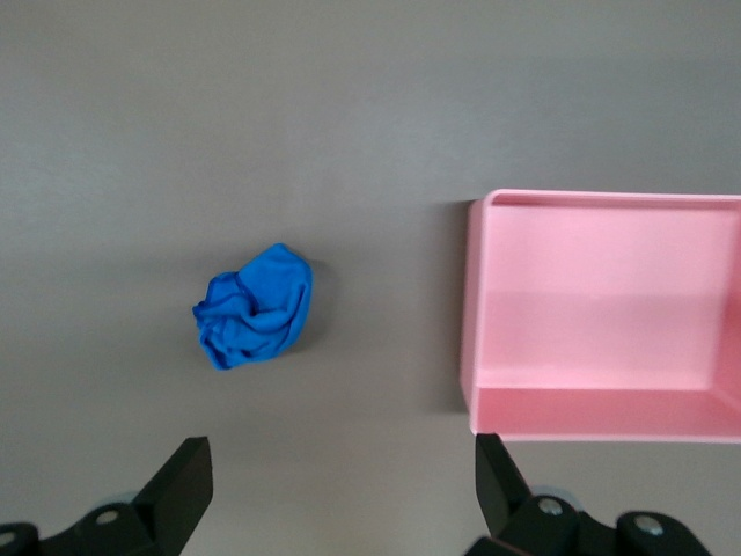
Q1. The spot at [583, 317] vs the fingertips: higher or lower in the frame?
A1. higher

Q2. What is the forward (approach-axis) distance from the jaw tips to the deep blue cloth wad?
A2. 320 millimeters

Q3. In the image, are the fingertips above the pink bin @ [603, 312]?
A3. no

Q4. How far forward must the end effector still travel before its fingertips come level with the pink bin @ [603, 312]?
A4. 345 millimeters

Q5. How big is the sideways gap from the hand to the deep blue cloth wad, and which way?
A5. 115 millimeters left

